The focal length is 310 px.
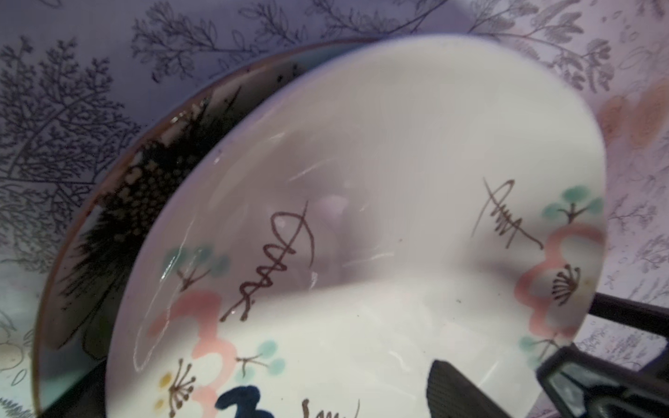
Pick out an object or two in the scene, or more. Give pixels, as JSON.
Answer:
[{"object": "green plate", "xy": [113, 205]}]

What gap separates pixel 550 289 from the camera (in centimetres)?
15.8

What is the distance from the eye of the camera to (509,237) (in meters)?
0.143

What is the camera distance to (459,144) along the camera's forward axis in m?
0.112

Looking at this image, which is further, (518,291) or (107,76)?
(518,291)

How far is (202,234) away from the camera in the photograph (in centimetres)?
7.9

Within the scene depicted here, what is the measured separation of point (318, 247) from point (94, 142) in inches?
2.94

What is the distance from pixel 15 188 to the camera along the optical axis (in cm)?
7.2

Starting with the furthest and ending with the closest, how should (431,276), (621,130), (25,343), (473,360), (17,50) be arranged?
(621,130) > (473,360) > (431,276) > (25,343) > (17,50)

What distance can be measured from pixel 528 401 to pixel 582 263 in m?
0.068

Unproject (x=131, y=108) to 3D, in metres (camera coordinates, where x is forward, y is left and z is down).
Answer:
(0.081, 0.059, -0.027)

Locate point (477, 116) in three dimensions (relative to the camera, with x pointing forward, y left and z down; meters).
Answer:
(0.107, -0.043, -0.027)

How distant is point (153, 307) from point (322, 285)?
57 millimetres

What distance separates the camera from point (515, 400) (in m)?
0.170

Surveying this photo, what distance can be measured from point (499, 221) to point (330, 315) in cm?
7.5

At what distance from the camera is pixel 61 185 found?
0.077m

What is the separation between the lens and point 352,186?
102mm

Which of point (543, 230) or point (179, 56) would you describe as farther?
point (543, 230)
